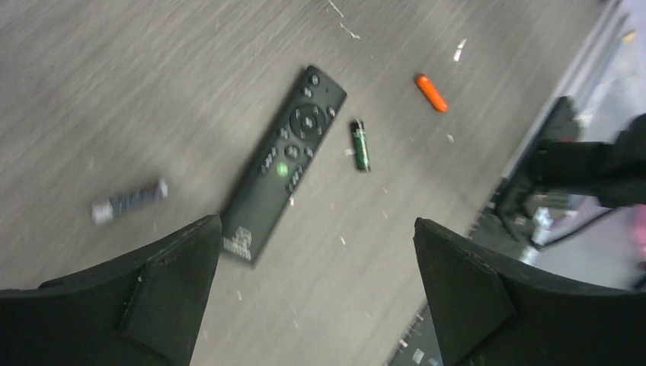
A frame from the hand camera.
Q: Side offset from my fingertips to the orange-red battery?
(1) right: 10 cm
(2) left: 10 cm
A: 1
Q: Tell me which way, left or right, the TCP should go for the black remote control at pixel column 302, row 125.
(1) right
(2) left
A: 2
